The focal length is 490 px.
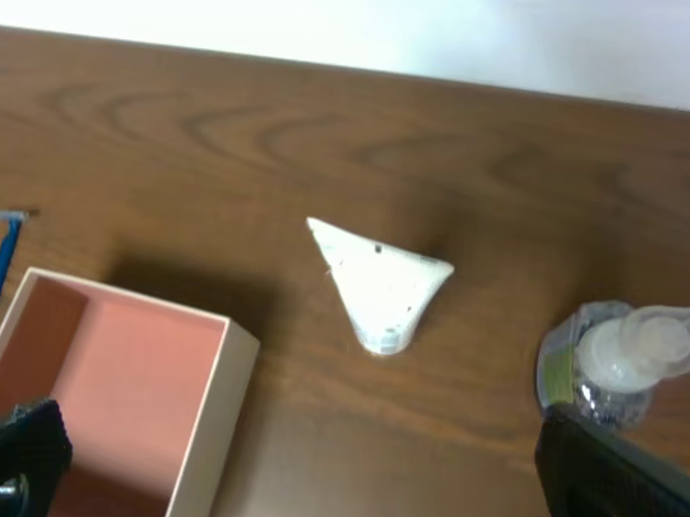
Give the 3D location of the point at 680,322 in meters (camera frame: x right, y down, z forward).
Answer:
(0.169, 0.032, 0.266)

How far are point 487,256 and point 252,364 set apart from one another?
0.761ft

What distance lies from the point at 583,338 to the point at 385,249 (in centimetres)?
15.4

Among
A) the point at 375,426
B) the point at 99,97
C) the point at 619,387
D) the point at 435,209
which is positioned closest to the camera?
the point at 619,387

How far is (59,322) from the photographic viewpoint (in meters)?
0.44

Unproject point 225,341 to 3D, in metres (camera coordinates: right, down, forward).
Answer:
(-0.089, 0.062, 0.357)

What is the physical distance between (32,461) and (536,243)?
1.446 ft

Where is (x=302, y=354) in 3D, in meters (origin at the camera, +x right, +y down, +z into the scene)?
(-0.039, 0.086, 0.440)

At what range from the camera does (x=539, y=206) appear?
0.47m

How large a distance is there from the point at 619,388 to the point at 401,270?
0.15 meters

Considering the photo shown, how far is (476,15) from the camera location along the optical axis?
0.44m

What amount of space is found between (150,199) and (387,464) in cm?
35.2

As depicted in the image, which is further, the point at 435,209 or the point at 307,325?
the point at 435,209

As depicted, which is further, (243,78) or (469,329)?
(243,78)

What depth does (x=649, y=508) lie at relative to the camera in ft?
0.23

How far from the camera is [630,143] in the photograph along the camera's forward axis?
1.581 ft

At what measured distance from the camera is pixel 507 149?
492 mm

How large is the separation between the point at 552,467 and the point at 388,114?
466 millimetres

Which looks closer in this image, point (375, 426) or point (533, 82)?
point (375, 426)

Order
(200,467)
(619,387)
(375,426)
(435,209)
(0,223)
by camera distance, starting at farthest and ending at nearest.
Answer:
1. (0,223)
2. (435,209)
3. (375,426)
4. (200,467)
5. (619,387)

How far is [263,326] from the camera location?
0.45 metres

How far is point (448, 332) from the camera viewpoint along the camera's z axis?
436 millimetres

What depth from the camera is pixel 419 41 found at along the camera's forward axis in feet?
1.58
